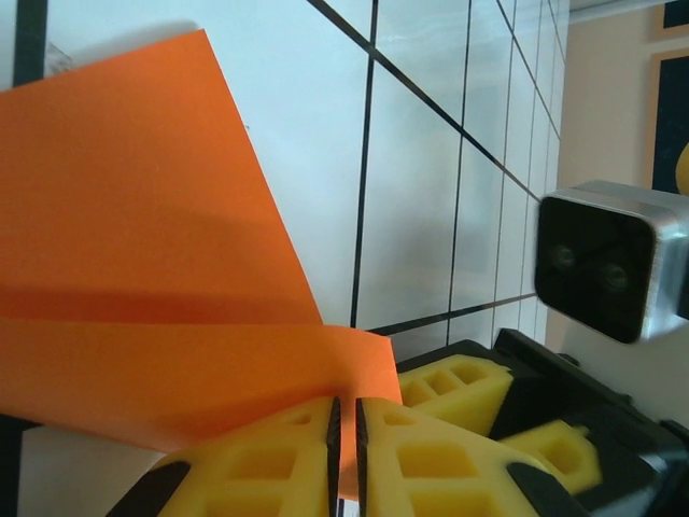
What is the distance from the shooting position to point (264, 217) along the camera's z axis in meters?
0.106

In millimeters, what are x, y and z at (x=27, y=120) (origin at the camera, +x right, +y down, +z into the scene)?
(-47, -21, 63)

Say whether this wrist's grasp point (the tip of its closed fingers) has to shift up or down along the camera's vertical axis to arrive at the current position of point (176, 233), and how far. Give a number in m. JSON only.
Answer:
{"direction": "up", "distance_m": 0.040}

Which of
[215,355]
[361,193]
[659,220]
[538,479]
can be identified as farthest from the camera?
[361,193]

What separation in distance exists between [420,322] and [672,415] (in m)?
0.097

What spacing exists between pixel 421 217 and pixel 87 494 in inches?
6.09

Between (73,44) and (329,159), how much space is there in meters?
0.073

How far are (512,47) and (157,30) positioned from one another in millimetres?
308

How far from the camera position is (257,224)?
10.5 cm

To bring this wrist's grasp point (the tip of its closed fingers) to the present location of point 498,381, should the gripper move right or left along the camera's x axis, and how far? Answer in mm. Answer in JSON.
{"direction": "right", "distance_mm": 50}

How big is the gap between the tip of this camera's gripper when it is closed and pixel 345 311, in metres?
0.052

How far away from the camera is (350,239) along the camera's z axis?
143 mm

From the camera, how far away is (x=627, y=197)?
0.416 ft

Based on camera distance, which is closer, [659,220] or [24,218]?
[24,218]

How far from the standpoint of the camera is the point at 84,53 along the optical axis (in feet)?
0.230

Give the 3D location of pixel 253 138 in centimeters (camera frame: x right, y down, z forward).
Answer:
(-2.2, -3.0, 10.3)

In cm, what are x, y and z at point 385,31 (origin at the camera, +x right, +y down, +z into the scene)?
(1.6, -8.3, 15.4)

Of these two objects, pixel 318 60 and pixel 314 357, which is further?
pixel 318 60

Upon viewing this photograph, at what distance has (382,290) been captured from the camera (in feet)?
0.542

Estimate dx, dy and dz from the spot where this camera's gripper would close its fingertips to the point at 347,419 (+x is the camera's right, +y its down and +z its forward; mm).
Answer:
(0, 1, 1)

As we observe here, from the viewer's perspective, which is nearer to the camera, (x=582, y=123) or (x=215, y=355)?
(x=215, y=355)

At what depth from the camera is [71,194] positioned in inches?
2.73

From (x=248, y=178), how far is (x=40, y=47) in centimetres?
4.5

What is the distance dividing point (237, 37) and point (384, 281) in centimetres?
9.9

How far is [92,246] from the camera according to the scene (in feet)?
0.238

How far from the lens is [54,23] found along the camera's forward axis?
66mm

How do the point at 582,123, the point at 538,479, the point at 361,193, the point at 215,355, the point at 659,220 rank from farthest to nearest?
the point at 582,123
the point at 361,193
the point at 659,220
the point at 215,355
the point at 538,479
